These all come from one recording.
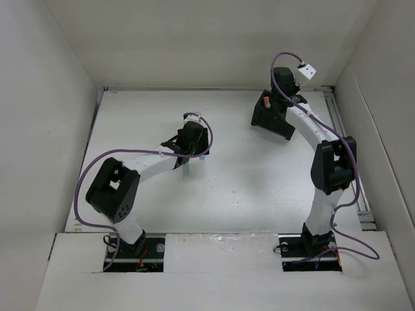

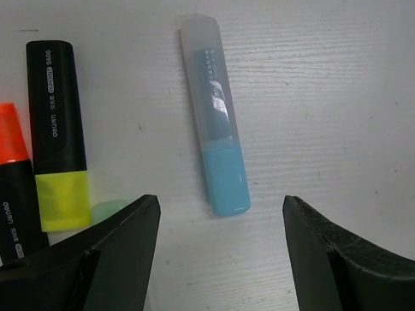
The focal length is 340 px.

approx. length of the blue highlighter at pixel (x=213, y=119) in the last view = 12.0 cm.
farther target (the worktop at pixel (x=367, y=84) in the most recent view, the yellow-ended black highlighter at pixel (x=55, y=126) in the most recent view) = The worktop.
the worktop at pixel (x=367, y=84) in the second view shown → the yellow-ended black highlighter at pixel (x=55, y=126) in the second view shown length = 19.6 cm.
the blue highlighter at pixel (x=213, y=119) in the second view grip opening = 2.4 cm.
